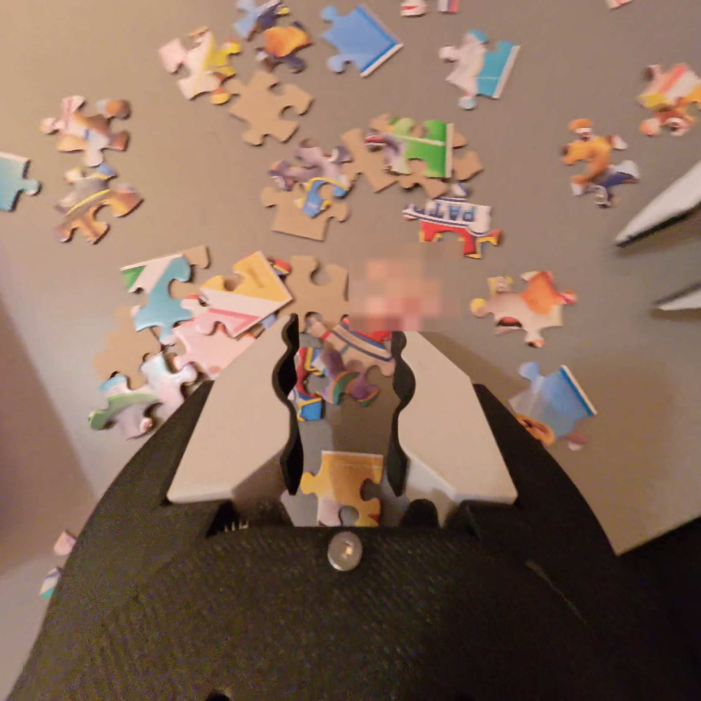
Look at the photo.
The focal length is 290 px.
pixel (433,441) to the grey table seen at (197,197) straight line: 18.6 cm
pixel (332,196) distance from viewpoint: 17.3 cm
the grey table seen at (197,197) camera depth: 17.2 cm
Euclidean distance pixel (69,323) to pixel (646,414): 32.6 cm
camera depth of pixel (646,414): 16.4 cm
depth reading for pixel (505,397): 16.4 cm
